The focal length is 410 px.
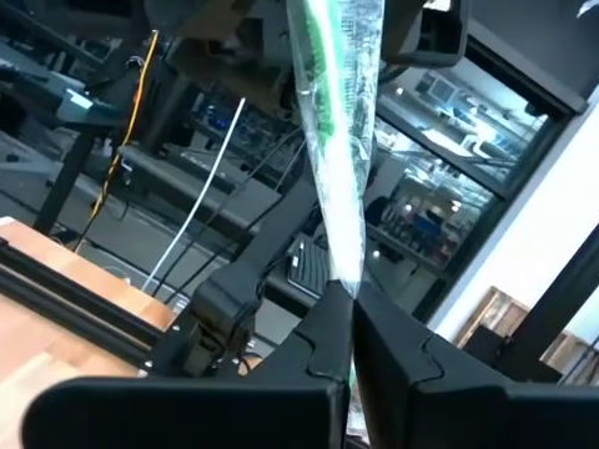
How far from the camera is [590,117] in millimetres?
3081

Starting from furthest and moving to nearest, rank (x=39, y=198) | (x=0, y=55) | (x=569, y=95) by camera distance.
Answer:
(x=569, y=95), (x=39, y=198), (x=0, y=55)

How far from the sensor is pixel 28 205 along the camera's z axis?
2.527 metres

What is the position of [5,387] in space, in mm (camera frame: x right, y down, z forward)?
(-301, 167, 417)

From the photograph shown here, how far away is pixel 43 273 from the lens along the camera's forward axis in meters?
0.577

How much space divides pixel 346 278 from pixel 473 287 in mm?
3633

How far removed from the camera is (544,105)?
3.212 metres

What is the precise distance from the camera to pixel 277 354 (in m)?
0.065

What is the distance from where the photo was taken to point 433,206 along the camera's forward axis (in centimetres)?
358.2

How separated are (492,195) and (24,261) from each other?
139.58 inches

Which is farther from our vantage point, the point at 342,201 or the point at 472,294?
the point at 472,294

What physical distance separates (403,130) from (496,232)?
1189 mm

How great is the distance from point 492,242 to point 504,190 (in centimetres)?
45.9

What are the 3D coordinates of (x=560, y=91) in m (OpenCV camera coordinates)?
(2.019, -1.026, 3.043)

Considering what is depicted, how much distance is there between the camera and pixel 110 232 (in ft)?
9.217

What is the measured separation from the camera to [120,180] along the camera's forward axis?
38.56 inches

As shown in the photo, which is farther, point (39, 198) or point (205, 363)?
point (39, 198)

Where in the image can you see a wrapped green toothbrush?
(338,150)
